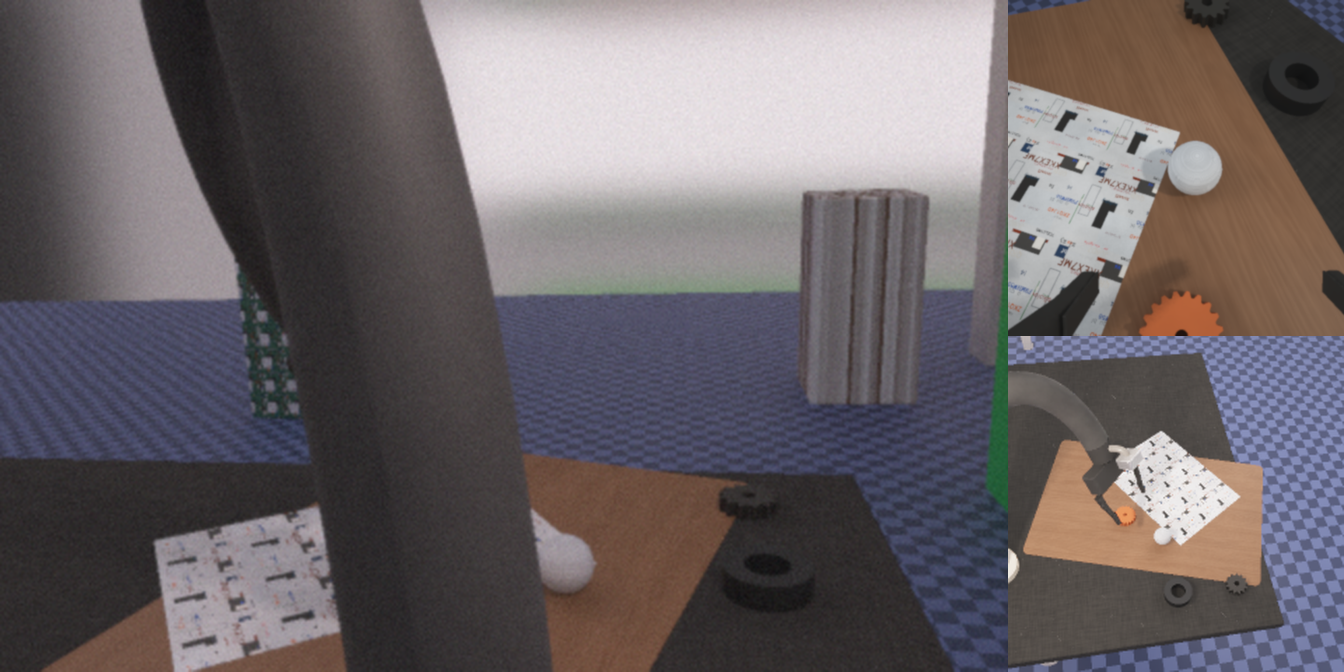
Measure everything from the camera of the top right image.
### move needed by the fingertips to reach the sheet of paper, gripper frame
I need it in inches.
You'd move 5.4 inches to the left, 0.6 inches up and 3.5 inches forward.

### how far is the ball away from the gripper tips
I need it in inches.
My estimate: 3.3 inches.

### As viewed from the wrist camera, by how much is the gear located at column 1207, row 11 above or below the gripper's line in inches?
Should be 7.9 inches up.

